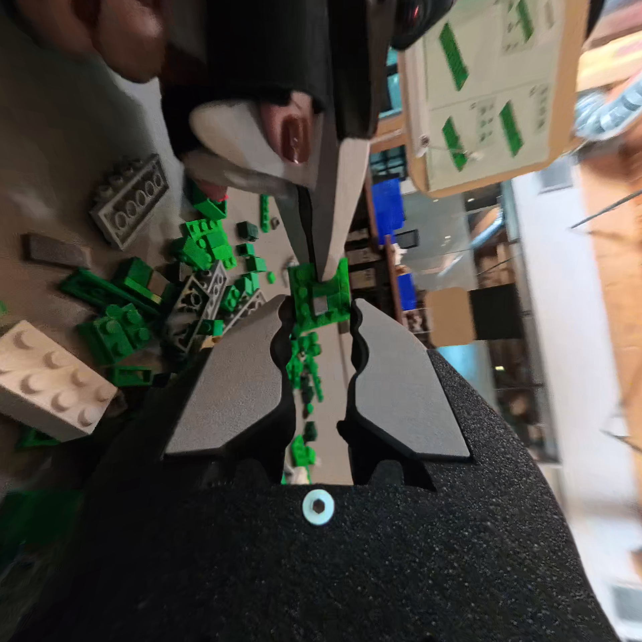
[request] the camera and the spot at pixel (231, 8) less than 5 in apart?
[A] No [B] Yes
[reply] [B] Yes
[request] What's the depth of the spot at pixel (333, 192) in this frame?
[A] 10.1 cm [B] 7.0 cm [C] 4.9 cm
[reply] [A] 10.1 cm
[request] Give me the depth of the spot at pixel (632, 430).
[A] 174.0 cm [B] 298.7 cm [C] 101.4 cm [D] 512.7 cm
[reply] [B] 298.7 cm
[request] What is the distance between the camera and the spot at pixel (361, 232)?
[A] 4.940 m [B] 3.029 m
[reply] [B] 3.029 m
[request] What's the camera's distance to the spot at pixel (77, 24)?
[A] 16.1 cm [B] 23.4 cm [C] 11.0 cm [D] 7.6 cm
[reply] [D] 7.6 cm
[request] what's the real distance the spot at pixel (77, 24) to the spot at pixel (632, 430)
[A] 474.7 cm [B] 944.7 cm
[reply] [A] 474.7 cm
